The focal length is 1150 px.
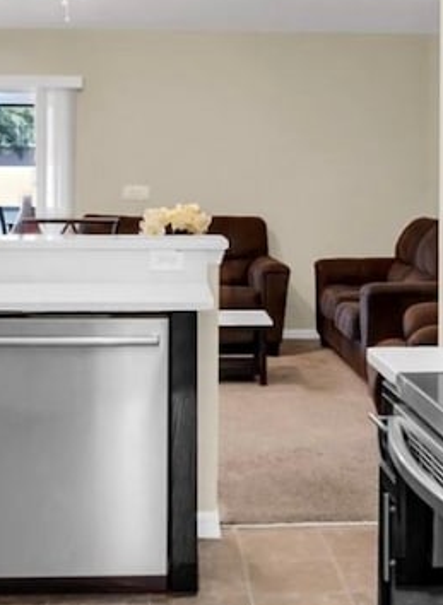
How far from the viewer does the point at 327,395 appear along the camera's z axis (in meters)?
6.69

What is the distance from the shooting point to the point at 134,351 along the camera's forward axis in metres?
3.42

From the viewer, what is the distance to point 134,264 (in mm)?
4009

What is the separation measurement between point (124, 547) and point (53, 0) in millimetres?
5522

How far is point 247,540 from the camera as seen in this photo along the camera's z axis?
4.01 metres

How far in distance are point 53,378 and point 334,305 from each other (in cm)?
479

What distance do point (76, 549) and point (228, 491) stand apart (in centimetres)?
123

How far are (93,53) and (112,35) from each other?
0.21 metres

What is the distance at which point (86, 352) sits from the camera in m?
3.41

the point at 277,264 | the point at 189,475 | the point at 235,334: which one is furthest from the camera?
the point at 277,264

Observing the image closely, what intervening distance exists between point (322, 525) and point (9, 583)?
1194mm

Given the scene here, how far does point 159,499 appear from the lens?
11.4ft

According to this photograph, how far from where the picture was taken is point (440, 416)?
1.65 m

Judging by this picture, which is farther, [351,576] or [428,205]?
[428,205]

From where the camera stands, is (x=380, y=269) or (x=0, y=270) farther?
(x=380, y=269)

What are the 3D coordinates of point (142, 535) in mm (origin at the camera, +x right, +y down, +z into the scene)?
(-228, 686, 3482)

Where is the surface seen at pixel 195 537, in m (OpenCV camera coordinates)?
(-0.07, 0.69, 3.49)

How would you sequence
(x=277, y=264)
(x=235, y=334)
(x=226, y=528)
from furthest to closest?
1. (x=277, y=264)
2. (x=235, y=334)
3. (x=226, y=528)

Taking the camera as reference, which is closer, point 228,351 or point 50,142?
point 228,351

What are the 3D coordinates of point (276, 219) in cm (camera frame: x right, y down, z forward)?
(44, -66, 913)

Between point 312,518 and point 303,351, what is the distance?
4.31m

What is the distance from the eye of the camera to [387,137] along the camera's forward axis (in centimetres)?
913

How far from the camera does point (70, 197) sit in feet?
29.8
